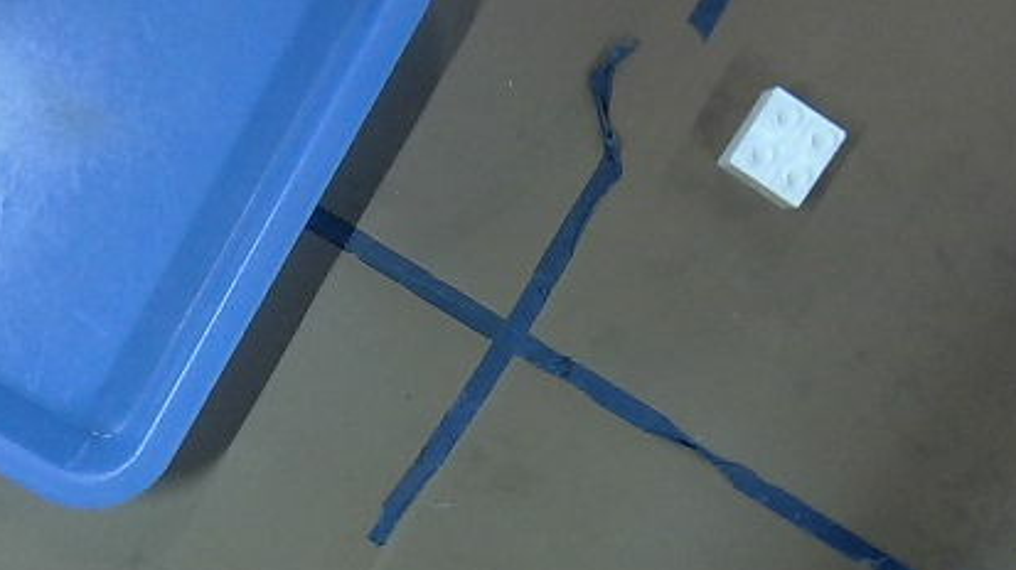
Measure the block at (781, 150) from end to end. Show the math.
Physical span ≈ 3.5 cm
Edges: (756, 187), (811, 106)
Span in the image = sqrt((811 - 756)^2 + (187 - 106)^2) = 98 px
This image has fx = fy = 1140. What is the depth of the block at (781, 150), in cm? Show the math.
Distance = focal length * physical span / span in the image = 1140 * 3.5 / 98 = 40.7 cm
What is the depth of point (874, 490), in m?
0.467
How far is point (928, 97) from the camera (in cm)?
43.6
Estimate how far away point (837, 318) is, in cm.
45.3
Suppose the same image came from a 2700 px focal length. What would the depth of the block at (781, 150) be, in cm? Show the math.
Distance = focal length * physical span / span in the image = 2700 * 3.5 / 98 = 96.4 cm
